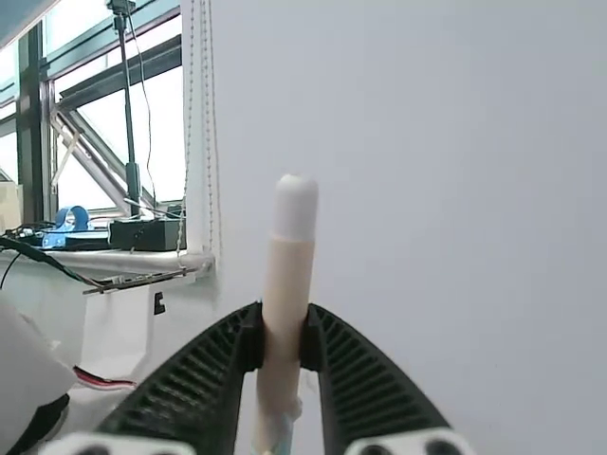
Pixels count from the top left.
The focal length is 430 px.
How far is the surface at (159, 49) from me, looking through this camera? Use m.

0.936 metres.

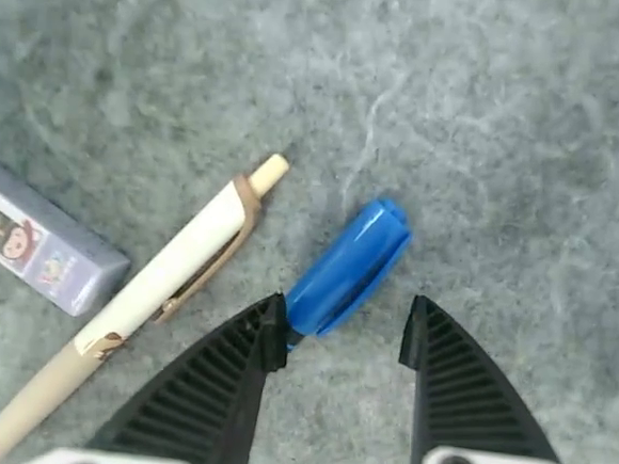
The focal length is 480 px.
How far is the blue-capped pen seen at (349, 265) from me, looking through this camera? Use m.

0.122 metres.

